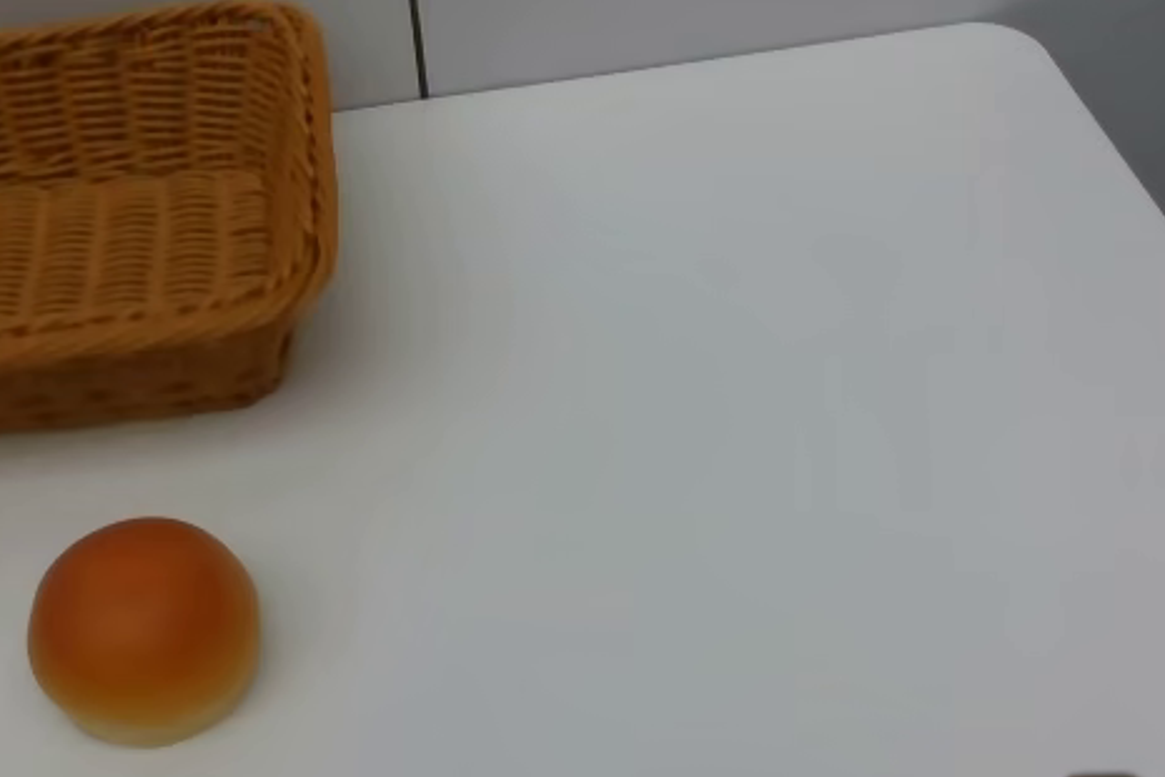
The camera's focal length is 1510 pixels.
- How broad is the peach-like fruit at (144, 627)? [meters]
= 0.066
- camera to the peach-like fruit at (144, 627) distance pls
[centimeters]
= 42.2
